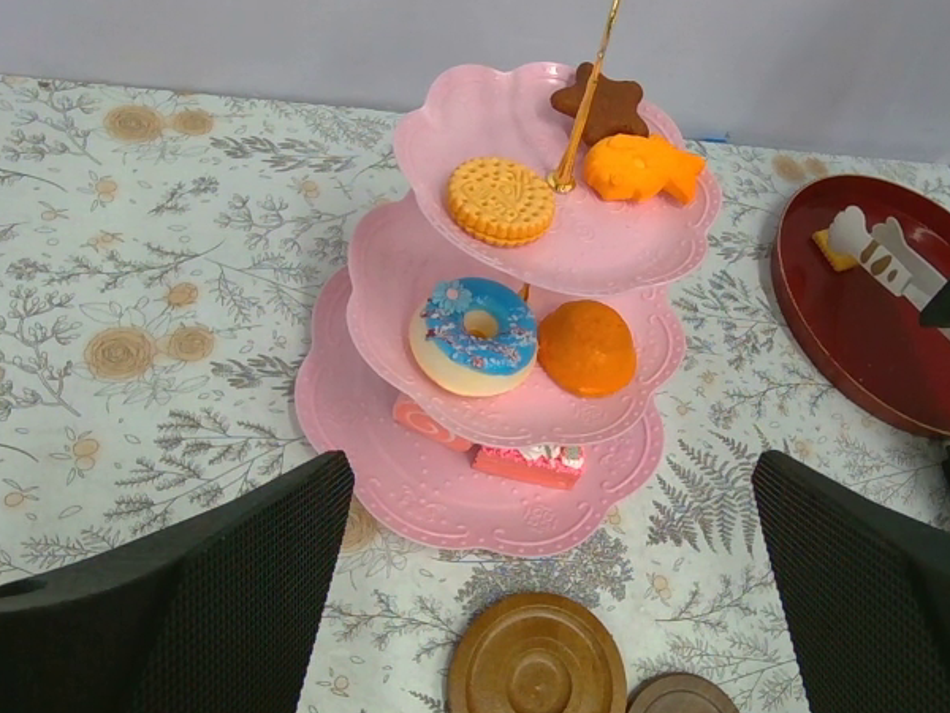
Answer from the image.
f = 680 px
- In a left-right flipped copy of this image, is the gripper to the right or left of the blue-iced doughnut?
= left
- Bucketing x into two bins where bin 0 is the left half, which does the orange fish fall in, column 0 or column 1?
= column 1
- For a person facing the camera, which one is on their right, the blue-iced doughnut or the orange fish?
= the blue-iced doughnut
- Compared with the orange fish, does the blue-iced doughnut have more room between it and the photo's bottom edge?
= no
